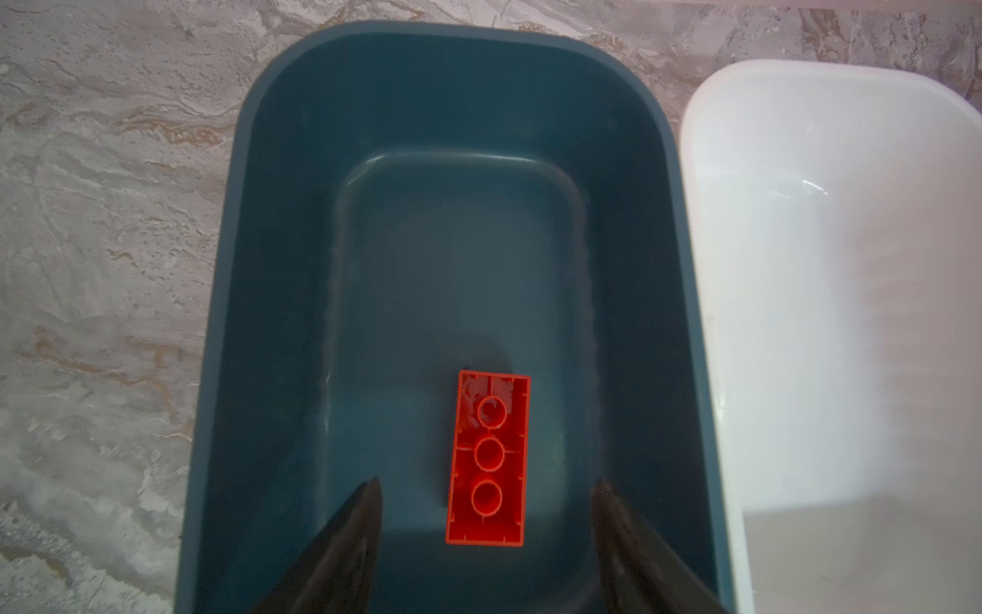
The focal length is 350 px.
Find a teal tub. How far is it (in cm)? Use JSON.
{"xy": [254, 213], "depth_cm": 12.2}
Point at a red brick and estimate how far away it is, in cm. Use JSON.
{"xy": [489, 457], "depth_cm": 14.9}
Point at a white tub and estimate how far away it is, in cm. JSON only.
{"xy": [706, 320], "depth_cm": 12.4}
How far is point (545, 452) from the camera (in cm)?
17.1
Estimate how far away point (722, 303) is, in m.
0.196
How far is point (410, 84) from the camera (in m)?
0.153
